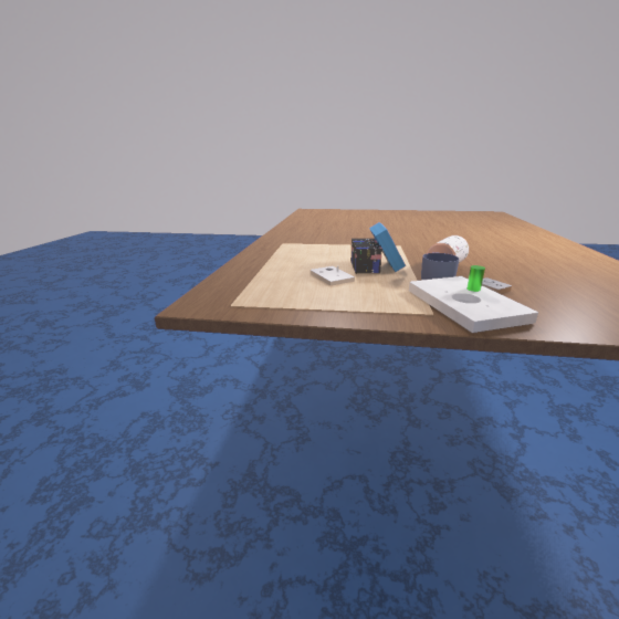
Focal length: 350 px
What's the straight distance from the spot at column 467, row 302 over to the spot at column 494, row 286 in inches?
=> 5
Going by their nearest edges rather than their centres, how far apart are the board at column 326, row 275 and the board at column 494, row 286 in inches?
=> 10
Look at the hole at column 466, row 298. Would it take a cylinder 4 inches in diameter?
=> nope
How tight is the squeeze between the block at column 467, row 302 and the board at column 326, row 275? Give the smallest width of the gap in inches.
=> 5
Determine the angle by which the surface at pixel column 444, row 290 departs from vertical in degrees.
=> 90
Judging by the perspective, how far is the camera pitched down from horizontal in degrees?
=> 24
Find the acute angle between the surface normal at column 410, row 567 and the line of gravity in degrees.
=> 0
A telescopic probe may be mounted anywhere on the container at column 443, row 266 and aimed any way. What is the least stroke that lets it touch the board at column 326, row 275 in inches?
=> 6
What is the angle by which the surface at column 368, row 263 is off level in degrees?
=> 90
